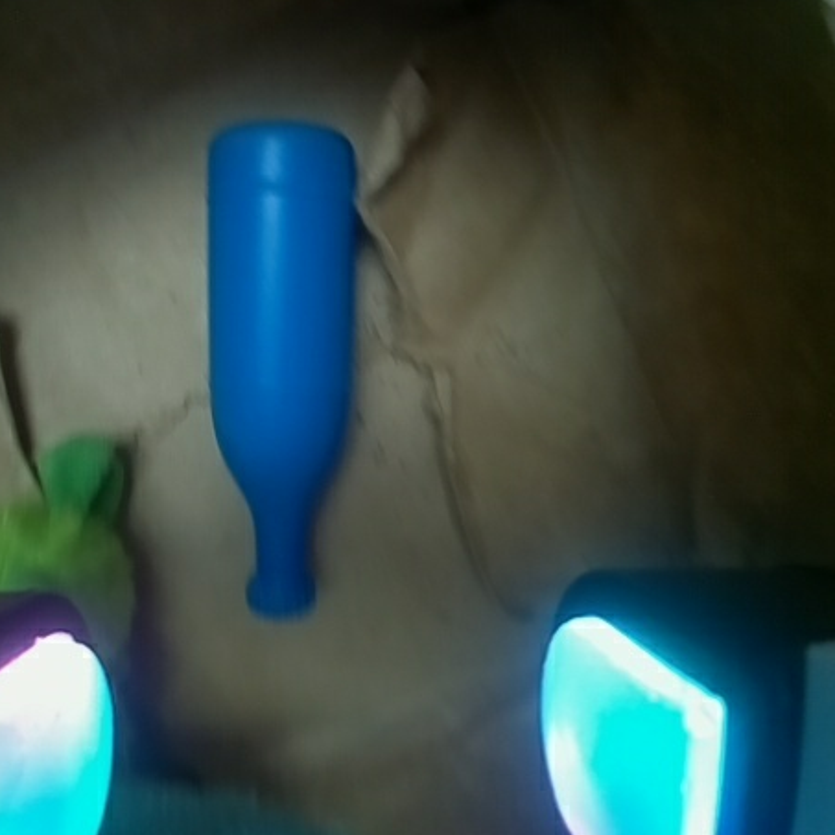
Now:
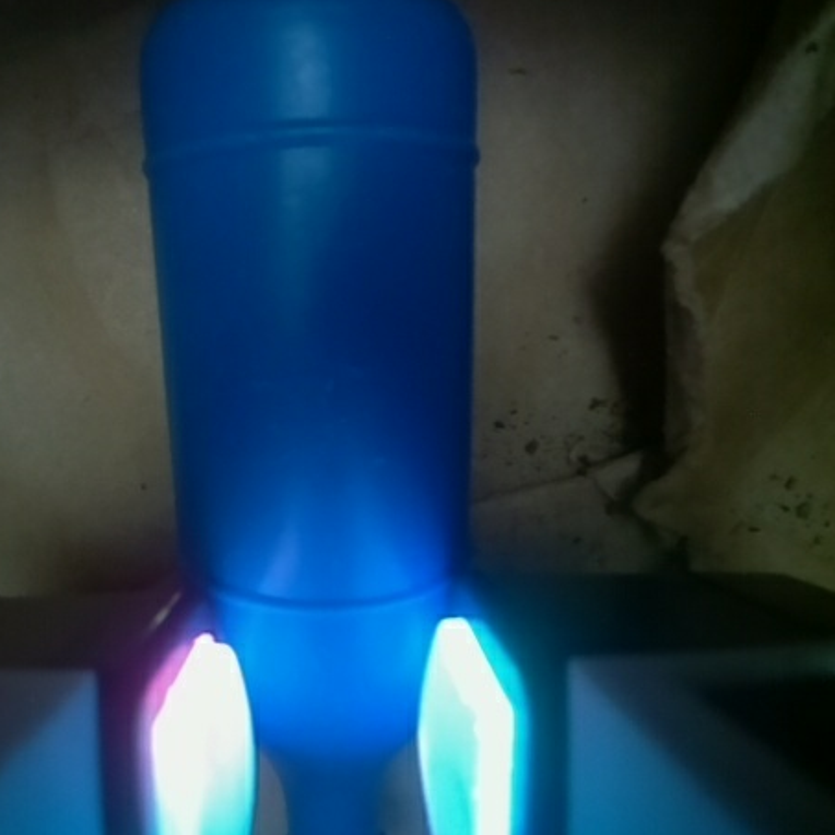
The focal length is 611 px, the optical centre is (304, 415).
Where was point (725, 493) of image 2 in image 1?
[453, 341]
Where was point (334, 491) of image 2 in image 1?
[221, 333]
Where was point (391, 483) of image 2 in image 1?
[247, 328]
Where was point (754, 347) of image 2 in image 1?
[452, 260]
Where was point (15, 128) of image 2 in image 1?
[64, 190]
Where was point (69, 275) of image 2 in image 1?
[95, 262]
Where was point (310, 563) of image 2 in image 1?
[214, 369]
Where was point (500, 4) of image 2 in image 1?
[299, 104]
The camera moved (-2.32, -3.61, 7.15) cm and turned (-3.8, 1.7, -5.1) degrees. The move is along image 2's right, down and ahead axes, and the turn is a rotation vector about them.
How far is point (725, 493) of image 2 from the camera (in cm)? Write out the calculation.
Match in image 1: (453, 341)
Lens distortion: too large to triangulate
Estimated depth ≈ 8.1 cm
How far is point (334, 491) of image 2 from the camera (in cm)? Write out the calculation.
Match in image 1: (221, 333)
Lens distortion: small
Without the rotation = (221, 333) rotated by (3.8, -1.7, 5.1) degrees = (211, 283)
Disparity in y = 283 - 491 = -208 px
Pixels from centre = 283 - 415 = -132 px
Depth = (focal length · move down - pixels from centre · move ahead) / disparity = (611 · (-3.61) - (-132) · 7.15) / (-208) = (-2205.71 - (-943.8)) / (-208) = -1261.91 / (-208) = 6.1 cm
